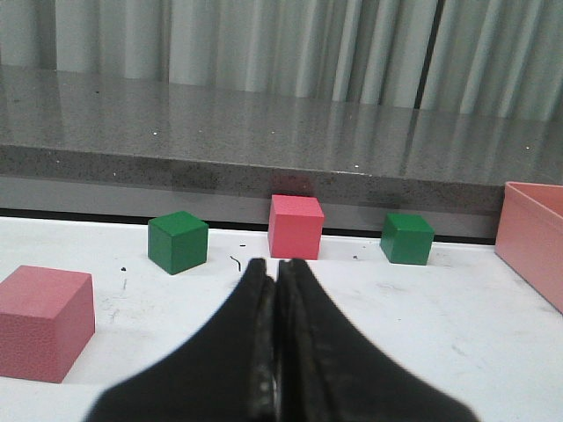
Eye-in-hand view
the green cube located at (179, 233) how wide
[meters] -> Just about 0.065 m.
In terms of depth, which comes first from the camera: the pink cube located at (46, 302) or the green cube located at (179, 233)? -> That's the pink cube.
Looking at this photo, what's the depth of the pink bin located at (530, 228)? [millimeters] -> Approximately 533 mm.
